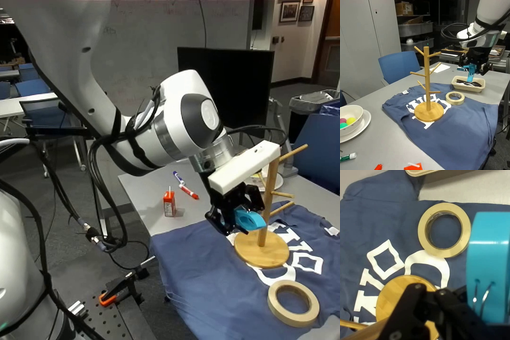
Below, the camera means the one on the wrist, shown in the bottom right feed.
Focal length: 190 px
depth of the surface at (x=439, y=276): 39.7 centimeters
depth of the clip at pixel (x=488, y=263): 11.2 centimeters
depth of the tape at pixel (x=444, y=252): 37.4 centimeters
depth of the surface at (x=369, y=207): 46.9 centimeters
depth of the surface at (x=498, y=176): 37.1 centimeters
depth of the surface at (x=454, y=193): 40.0 centimeters
